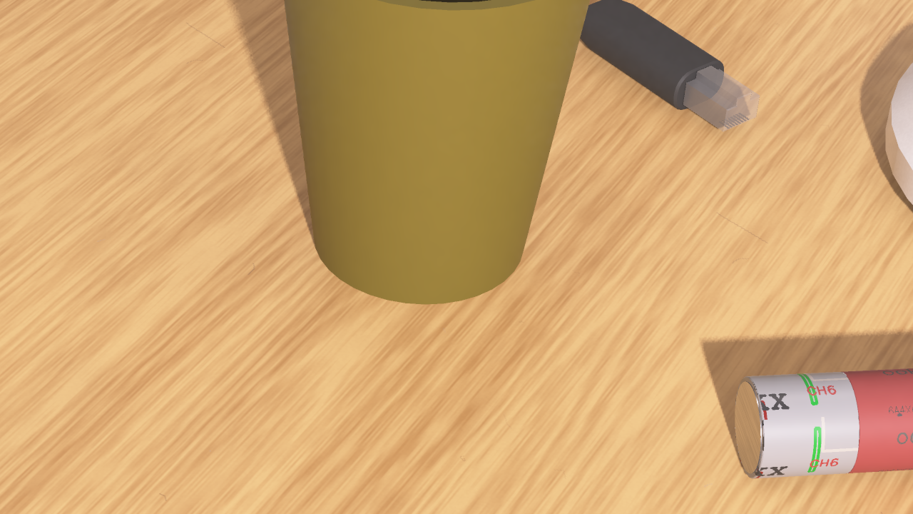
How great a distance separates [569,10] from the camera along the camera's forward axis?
471mm

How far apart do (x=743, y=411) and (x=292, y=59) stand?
0.399 feet

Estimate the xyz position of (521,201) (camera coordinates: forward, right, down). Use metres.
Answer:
(0.505, 0.014, -0.012)

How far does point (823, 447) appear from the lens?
0.463 meters

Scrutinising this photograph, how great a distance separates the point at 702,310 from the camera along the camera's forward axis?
51.8cm

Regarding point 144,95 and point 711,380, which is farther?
point 144,95

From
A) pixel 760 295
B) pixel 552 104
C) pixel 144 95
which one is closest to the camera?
pixel 552 104

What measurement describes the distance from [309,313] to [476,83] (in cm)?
7.2

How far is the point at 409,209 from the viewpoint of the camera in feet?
1.616

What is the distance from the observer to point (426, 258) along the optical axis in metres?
0.503

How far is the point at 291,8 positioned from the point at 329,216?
2.05 inches

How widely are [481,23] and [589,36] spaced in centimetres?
14.1

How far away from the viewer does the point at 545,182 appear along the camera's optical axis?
0.553 metres

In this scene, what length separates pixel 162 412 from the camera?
1.571 ft

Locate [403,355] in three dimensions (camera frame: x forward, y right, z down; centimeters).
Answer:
(49.8, -1.2, 2.1)

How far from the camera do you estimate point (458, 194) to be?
1.609 feet

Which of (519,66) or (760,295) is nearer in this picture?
(519,66)

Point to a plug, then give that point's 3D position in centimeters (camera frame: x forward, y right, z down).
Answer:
[667, 63], at (57.9, 5.3, -4.9)
